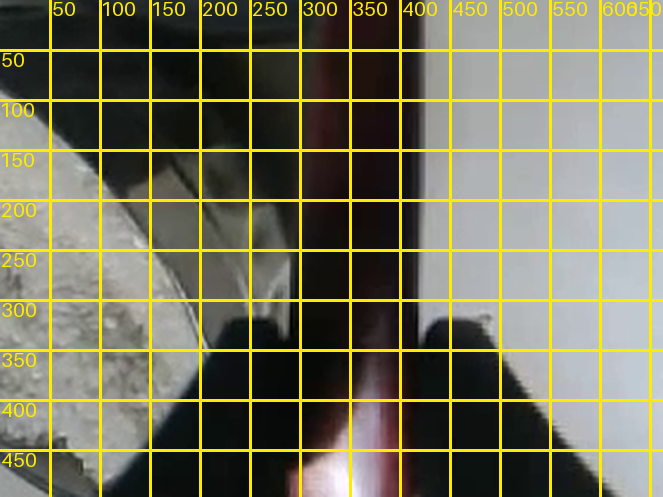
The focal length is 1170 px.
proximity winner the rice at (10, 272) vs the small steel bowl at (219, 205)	the small steel bowl
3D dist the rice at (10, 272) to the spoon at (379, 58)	9.1 inches
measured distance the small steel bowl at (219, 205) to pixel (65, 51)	1.9 inches
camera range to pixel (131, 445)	11.9 inches
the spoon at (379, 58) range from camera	4.3 inches
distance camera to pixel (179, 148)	10.1 inches
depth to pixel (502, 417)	3.8 inches
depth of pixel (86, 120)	9.6 inches
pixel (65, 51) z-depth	10.2 inches
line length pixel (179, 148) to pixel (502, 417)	6.7 inches
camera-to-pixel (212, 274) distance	9.9 inches
